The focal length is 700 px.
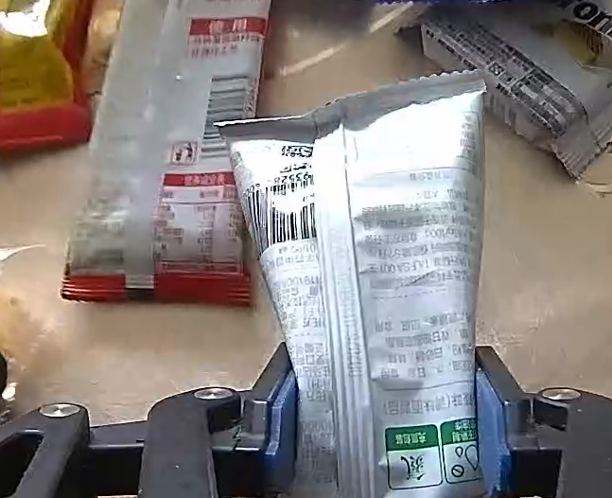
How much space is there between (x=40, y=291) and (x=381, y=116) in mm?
130

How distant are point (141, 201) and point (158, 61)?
0.167ft

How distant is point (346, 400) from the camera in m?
0.122

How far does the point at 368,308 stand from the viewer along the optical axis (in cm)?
12.8

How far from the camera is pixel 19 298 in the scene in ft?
0.709

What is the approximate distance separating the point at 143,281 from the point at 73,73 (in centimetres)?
8.7

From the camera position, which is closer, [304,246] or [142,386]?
[304,246]

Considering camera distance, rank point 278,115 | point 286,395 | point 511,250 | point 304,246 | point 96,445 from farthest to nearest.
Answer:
point 278,115 → point 511,250 → point 304,246 → point 286,395 → point 96,445

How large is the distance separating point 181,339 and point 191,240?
0.095 ft

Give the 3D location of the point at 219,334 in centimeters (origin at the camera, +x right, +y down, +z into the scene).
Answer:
(-2.5, 2.5, 20.1)

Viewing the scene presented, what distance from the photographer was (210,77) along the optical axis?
220 millimetres

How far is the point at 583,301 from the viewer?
0.185 metres

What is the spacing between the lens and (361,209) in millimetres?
137

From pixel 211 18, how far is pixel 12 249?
10.3 cm

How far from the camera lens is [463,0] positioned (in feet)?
0.645

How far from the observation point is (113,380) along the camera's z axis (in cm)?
20.1

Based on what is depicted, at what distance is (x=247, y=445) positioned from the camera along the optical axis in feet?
0.312

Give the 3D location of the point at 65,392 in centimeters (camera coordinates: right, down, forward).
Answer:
(-7.3, 4.3, 20.2)

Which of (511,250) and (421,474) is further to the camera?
(511,250)

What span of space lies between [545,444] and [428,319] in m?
0.040

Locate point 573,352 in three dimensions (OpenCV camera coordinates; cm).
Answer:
(7.2, 2.9, 18.0)

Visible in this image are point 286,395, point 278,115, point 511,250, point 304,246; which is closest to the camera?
point 286,395

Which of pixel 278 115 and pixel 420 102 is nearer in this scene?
pixel 420 102
